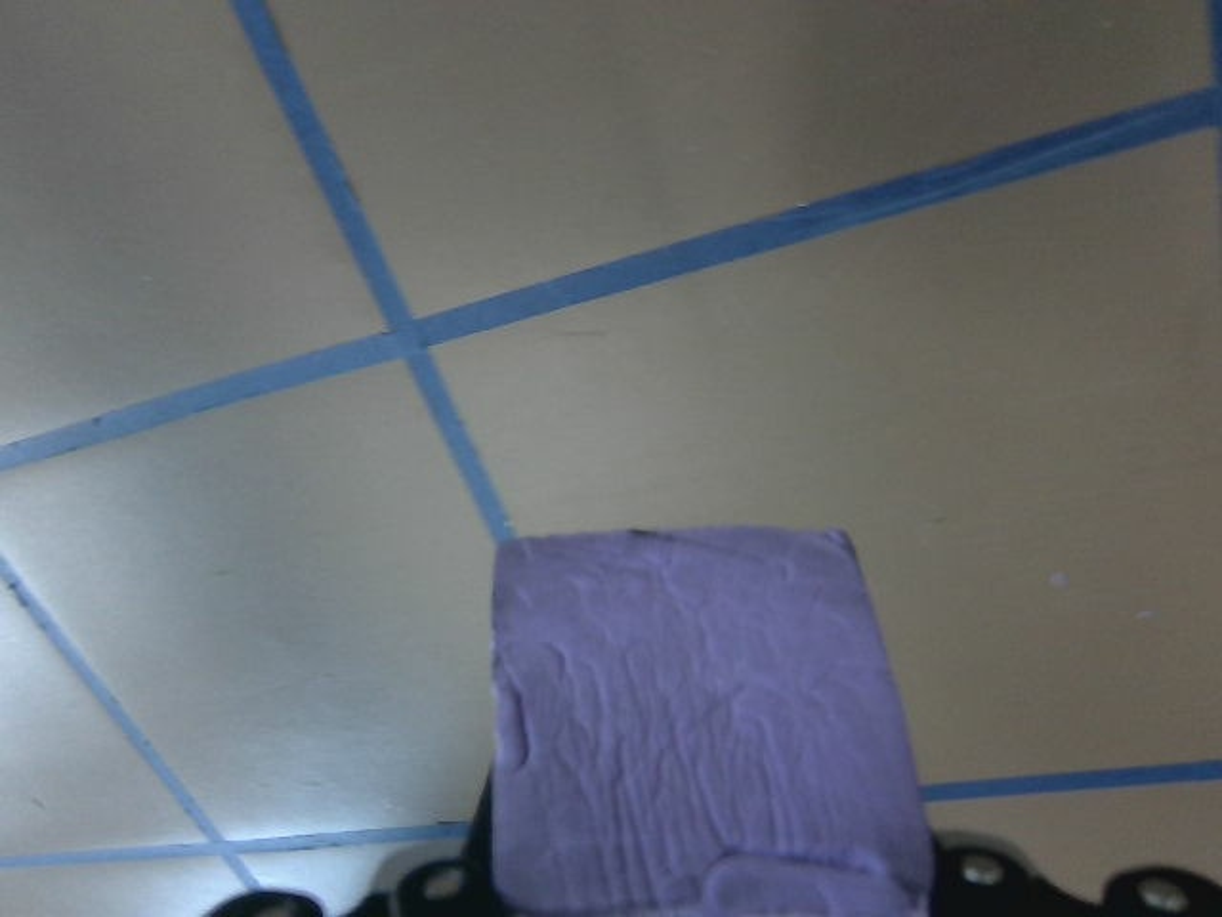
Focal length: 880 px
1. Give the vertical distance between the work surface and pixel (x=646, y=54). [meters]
0.000
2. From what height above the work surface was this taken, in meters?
0.257
